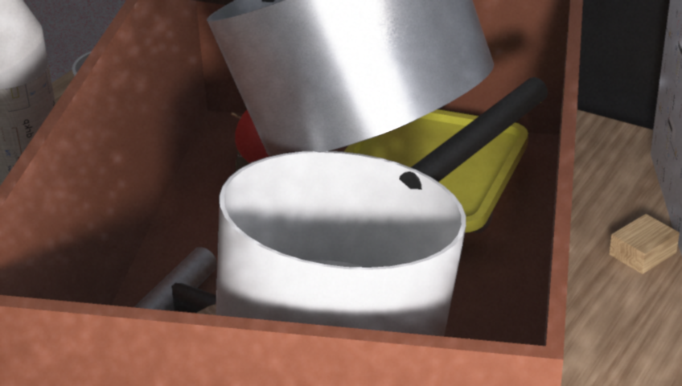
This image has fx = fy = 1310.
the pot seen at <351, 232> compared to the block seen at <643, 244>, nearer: the pot
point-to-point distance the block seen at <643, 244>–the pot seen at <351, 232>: 0.32 meters
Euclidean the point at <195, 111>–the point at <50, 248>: 0.40 meters
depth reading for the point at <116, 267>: 1.16 meters
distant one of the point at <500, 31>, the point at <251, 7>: the point at <500, 31>
